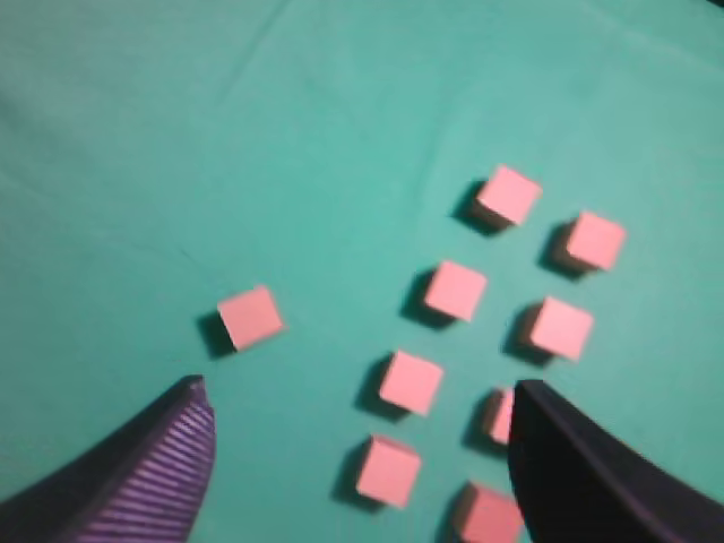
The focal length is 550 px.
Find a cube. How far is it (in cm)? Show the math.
Location: (390, 468)
Edges: (364, 463), (414, 481)
Size in pixels = √((414 - 364)² + (481 - 463)²) = 53 px
Real size ≈ 3.1 cm
Depth = focal length × real size / size in pixels = 550 × 3.1 / 53 = 32.2 cm
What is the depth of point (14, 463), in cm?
33.9
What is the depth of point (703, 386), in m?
0.384
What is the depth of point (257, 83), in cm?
38.4
